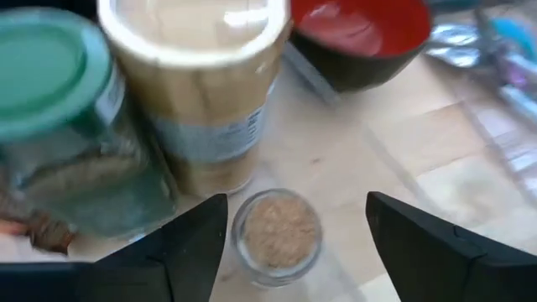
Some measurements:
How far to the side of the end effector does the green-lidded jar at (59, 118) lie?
6.4cm left
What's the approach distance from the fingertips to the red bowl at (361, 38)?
roughly 13.1cm
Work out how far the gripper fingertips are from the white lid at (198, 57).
roughly 6.5cm
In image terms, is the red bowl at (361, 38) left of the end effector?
no
